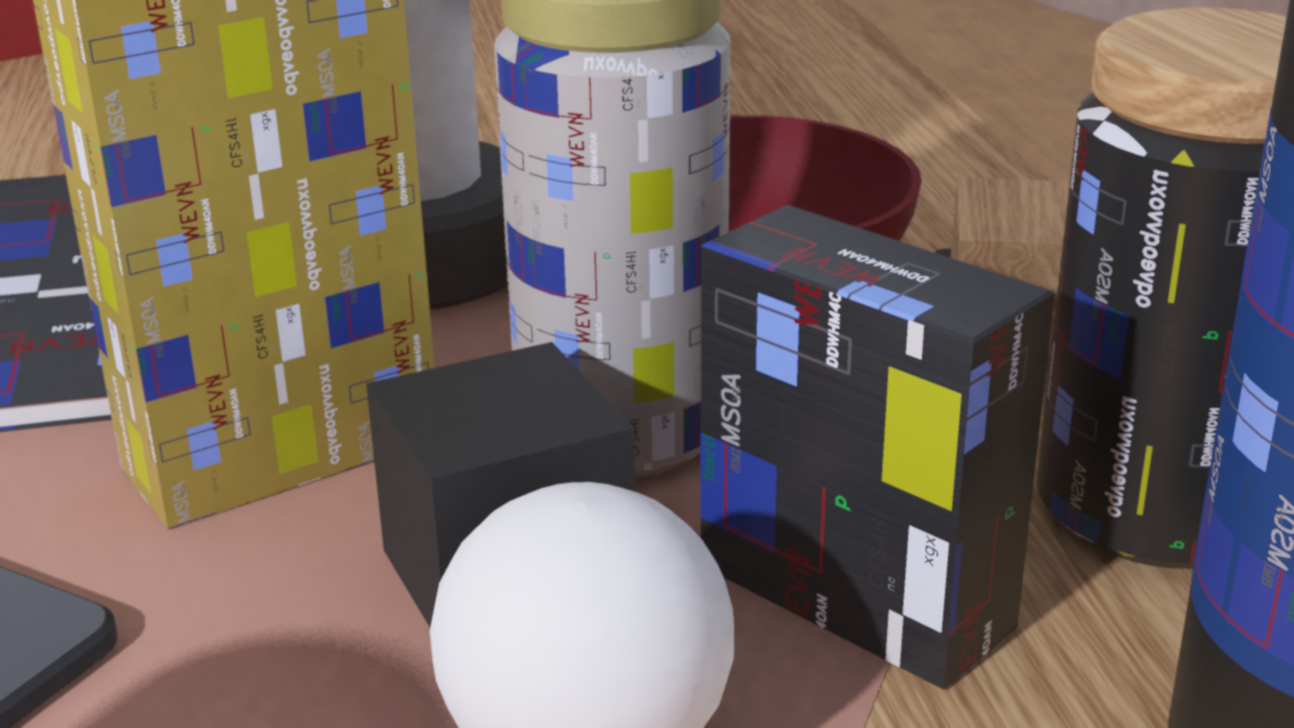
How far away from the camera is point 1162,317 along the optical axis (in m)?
0.412

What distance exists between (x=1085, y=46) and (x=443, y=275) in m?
2.559

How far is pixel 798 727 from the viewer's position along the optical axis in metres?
0.394

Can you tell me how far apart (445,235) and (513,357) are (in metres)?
0.140

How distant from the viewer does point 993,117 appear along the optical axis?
263.1cm

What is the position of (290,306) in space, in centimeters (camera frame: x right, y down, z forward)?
(-9.8, -1.6, 46.5)

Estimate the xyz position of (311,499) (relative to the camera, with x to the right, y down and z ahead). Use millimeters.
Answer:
(-96, 39, 484)

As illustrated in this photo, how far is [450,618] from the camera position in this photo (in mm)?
354

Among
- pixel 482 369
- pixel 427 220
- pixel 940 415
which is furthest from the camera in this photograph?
pixel 427 220

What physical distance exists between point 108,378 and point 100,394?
0.045m

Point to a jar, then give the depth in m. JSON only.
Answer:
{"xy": [1153, 274], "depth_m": 0.408}

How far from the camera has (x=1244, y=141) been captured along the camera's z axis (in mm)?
390

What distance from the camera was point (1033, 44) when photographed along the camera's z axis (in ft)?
9.703

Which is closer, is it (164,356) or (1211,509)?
(1211,509)

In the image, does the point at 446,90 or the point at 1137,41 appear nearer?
the point at 1137,41

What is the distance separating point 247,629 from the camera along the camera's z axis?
0.430m

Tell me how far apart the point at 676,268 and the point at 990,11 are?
111.29 inches

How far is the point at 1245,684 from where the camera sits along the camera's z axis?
0.349 meters
